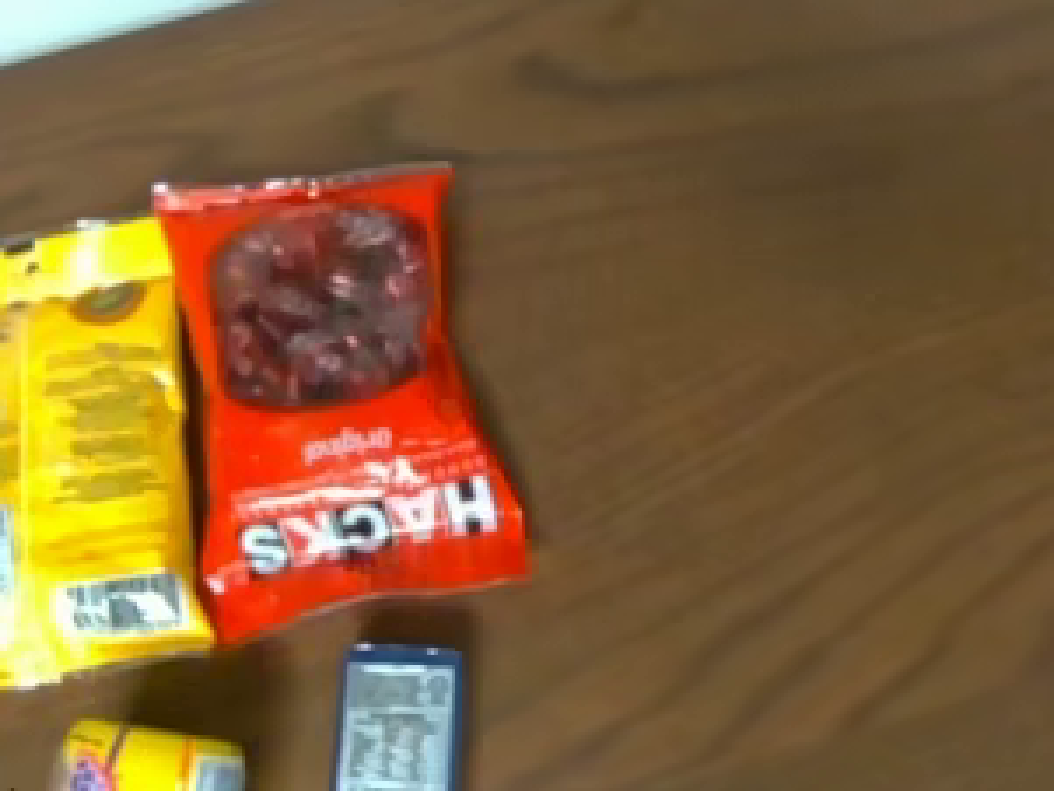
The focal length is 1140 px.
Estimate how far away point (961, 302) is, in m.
0.425
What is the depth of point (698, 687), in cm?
38.2
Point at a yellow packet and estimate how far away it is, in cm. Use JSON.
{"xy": [43, 407], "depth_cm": 39.9}
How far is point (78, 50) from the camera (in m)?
0.490
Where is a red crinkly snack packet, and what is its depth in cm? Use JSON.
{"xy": [365, 509], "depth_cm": 38.8}
